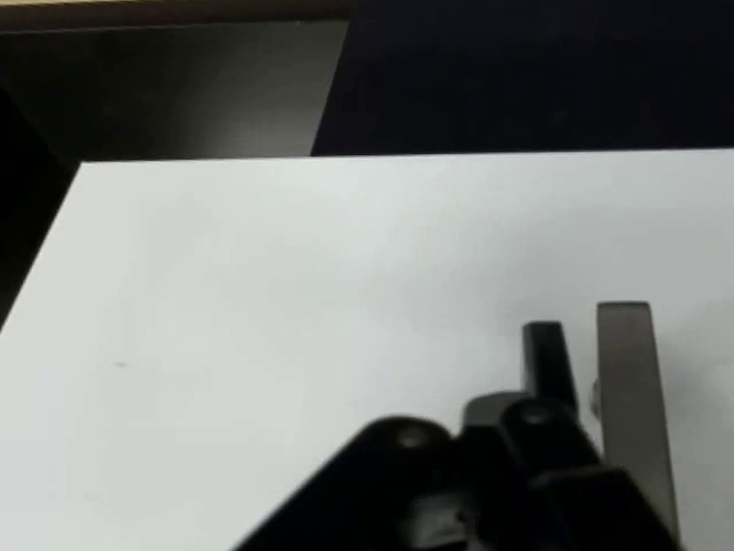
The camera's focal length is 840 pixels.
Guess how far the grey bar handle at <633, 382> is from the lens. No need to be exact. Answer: 160 millimetres
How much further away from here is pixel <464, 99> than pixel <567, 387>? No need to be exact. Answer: 330 millimetres
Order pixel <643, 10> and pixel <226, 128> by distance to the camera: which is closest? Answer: pixel <643, 10>
